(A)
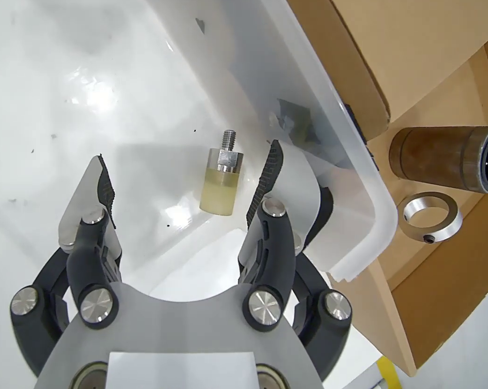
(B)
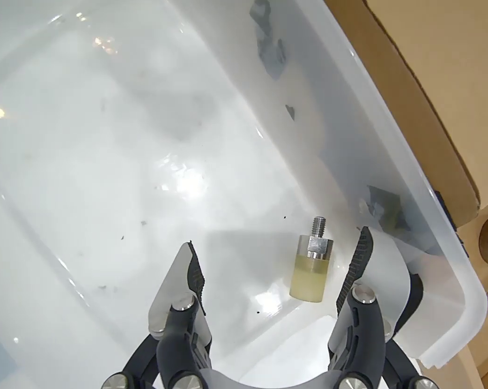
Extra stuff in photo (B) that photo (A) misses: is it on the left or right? Left
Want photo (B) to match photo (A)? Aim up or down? Down
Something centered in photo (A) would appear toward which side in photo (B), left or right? Right
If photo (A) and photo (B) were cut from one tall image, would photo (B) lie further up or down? Up
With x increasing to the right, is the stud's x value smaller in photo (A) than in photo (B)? Yes
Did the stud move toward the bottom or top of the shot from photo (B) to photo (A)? Top
